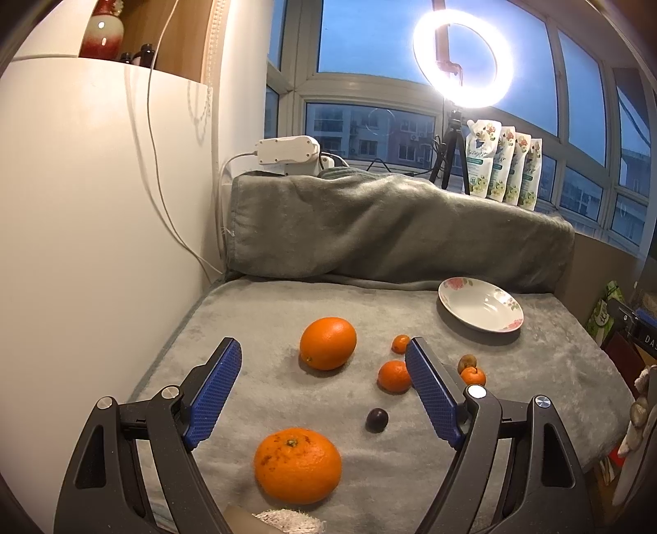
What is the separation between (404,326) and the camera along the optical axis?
38.1cm

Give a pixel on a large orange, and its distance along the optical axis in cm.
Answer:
[327, 343], 28.4 cm

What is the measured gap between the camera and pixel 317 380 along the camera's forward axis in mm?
282

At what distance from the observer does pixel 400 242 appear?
0.46m

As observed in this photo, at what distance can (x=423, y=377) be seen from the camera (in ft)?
0.30

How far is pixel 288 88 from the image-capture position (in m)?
0.88

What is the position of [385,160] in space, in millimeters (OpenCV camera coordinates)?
(298, -535, 1097)

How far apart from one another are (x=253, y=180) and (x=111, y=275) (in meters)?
0.31

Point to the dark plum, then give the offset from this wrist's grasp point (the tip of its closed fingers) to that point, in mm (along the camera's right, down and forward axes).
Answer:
(377, 420), offset (54, 113, 87)

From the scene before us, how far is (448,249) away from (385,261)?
128 millimetres

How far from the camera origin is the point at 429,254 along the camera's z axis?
45.5cm

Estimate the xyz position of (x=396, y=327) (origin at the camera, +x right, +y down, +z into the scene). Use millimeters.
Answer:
(114, 87, 378)

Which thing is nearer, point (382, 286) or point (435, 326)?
point (435, 326)

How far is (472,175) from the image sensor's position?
56.1 cm

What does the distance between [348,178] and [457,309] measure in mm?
304

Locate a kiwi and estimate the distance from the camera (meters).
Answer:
(467, 362), 0.279 meters

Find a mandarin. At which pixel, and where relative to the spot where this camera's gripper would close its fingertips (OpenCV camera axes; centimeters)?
[298, 465], offset (-1.8, 10.7, 1.4)

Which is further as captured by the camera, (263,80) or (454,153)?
(263,80)

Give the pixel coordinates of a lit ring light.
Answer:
(463, 58)

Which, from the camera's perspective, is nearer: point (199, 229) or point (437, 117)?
point (199, 229)

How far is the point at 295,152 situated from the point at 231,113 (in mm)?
187

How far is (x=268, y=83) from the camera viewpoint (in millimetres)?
726
